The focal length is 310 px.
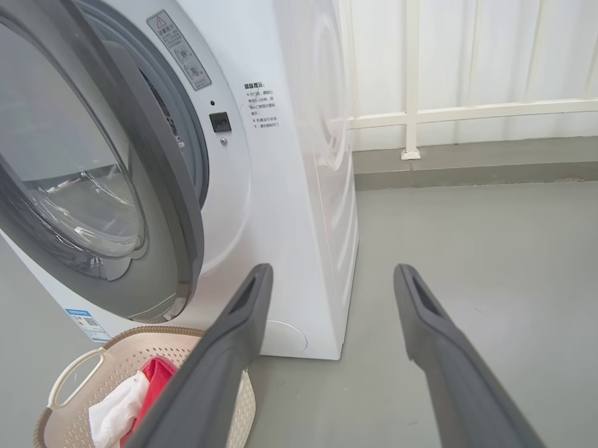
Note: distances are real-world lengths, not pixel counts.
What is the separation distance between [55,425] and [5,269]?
1116mm

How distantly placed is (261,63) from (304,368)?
1.739ft

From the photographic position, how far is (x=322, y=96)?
0.449 metres

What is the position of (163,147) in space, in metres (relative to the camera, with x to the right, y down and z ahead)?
(-0.110, -0.061, 0.262)

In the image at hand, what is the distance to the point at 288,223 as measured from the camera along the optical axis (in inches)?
16.49

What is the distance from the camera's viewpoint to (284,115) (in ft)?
1.131

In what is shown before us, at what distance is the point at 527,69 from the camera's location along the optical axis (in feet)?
3.437

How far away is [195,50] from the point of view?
0.351 m

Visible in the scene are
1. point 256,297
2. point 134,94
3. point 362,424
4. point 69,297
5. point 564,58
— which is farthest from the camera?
point 564,58

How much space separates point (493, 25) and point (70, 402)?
59.63 inches

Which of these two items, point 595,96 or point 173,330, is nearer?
point 173,330

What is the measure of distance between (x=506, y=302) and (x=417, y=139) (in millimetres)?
880

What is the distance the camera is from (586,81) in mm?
996

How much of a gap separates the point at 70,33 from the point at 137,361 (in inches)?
22.41

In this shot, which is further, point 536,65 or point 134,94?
point 536,65

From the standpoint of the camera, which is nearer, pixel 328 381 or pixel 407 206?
pixel 328 381

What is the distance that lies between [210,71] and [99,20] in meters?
0.130

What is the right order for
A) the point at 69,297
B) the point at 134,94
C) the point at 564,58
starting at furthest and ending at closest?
the point at 564,58, the point at 69,297, the point at 134,94

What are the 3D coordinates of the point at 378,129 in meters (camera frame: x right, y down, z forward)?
(0.335, -0.398, 1.304)

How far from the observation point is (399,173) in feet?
3.822

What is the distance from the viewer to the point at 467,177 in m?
1.101

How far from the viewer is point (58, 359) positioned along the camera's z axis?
753mm

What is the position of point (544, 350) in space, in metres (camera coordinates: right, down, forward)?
(0.463, 0.239, 0.517)
